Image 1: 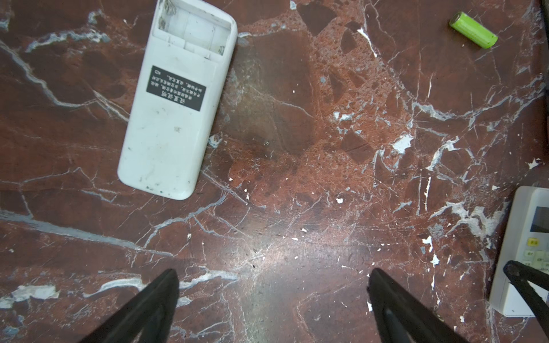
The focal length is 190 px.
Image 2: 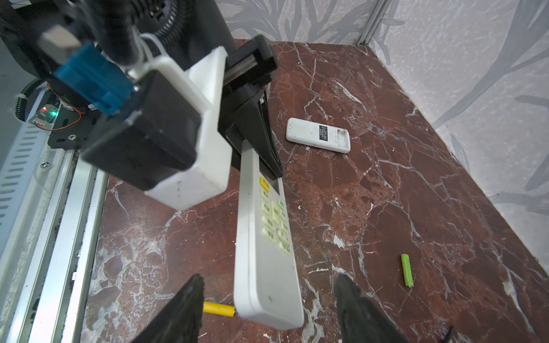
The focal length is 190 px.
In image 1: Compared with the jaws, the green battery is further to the right in the image.
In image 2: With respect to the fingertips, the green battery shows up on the right side of the frame.
